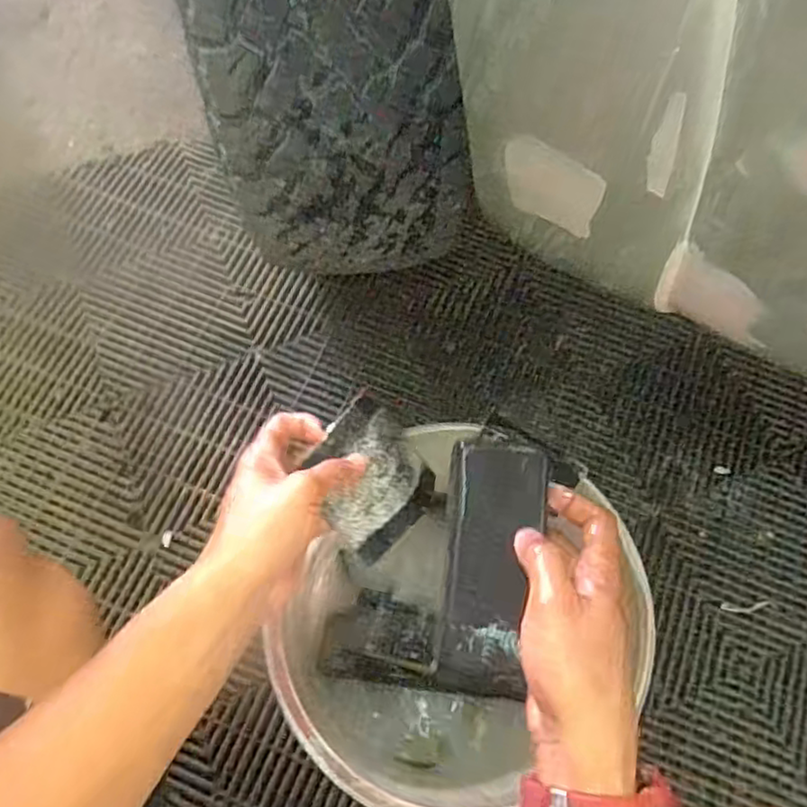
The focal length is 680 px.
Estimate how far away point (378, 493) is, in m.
0.485
